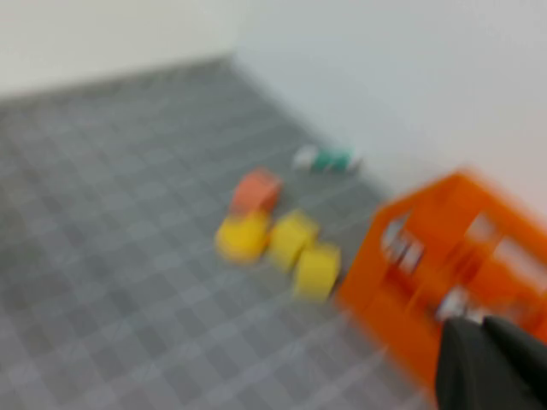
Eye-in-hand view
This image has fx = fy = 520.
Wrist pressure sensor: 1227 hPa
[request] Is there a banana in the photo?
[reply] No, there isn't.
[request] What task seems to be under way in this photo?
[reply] It looks like small objects are being sorted or moved between the grey surface and the orange container.
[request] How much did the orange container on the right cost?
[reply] The photo can't show what it cost, so I can't tell.
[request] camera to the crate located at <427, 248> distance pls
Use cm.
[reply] 56.8 cm or so.
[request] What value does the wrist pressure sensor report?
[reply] 1227 hPa
